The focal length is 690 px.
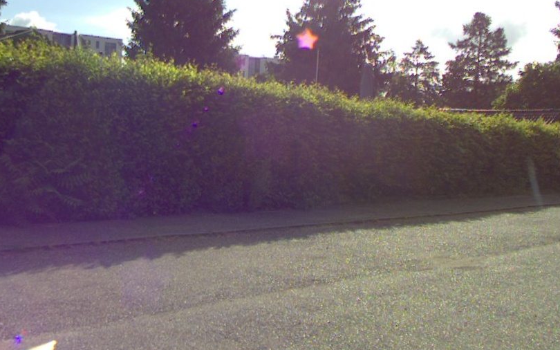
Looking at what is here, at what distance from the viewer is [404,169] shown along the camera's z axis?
53.7 ft

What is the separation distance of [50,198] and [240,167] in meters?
3.83

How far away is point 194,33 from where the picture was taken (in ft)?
124

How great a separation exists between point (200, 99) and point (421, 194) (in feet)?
24.8

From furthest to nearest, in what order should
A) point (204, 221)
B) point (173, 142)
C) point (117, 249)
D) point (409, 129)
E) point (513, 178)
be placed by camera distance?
point (513, 178) > point (409, 129) > point (173, 142) > point (204, 221) > point (117, 249)

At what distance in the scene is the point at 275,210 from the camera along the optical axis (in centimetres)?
1217

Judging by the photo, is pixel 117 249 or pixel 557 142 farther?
pixel 557 142

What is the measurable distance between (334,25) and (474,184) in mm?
21926

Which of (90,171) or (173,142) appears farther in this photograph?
(173,142)

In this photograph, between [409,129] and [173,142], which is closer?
[173,142]

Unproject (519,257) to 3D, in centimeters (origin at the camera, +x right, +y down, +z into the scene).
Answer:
(308, 103, 977)

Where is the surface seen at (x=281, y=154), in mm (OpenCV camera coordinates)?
(-3, -360, 12914)

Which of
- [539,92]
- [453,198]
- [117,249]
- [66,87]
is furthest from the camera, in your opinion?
[539,92]

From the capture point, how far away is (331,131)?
1422 centimetres

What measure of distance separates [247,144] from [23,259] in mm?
6011

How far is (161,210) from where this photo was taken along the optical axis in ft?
35.5

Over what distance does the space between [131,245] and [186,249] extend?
64 cm

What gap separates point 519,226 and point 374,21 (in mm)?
28643

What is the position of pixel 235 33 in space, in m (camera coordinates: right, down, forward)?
(-2.67, -8.00, 40.41)

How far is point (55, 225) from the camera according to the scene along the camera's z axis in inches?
335

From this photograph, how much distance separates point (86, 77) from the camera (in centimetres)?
938

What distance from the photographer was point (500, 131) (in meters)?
20.5

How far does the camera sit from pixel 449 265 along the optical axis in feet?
28.6
